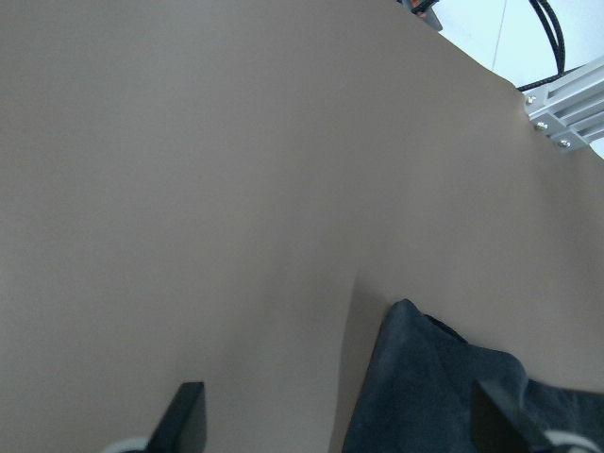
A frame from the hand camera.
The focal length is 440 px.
**Question:** What is the depth value of the spot at column 230, row 369? Give it in centimetres. Roughly is fine. Format: JSON
**Answer:** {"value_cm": 23}

**Question:** Which is at a greater distance from the camera, the spot at column 589, row 222 or the spot at column 327, row 328? Format: JSON
**Answer:** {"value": "spot at column 589, row 222"}

**Question:** What's the depth of the spot at column 235, row 365 in this frame? Give it in centimetres. Roughly is fine. Format: JSON
**Answer:** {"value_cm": 23}

**Question:** What's the distance to the spot at column 96, row 181 from the camera position? Give it in centimetres. Roughly is fine. Format: JSON
**Answer:** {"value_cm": 23}

**Question:** What distance is the spot at column 416, row 164 from the camera at? Give it in centimetres. Roughly is fine. Format: JSON
**Answer:** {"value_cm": 32}

**Question:** What depth does the camera see the spot at column 282, row 33 at? Give it in centimetres. Roughly is fine. Format: JSON
**Answer:** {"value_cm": 29}

